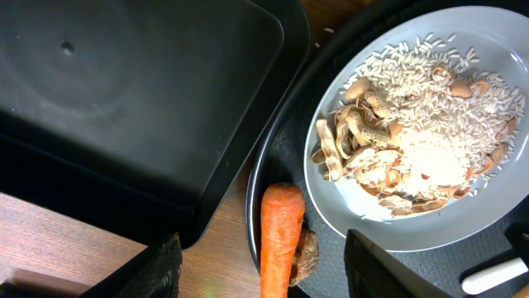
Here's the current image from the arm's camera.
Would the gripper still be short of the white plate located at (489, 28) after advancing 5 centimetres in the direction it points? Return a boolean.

true

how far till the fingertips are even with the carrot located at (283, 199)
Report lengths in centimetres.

approx. 8.8 centimetres

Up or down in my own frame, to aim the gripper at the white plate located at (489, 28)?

up

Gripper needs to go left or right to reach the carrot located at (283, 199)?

right

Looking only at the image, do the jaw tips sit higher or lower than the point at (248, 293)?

higher

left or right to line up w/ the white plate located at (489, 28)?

right

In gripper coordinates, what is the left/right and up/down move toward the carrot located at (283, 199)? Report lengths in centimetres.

right by 1.4 centimetres, down by 4.6 centimetres

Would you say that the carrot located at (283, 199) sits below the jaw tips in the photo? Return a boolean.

false

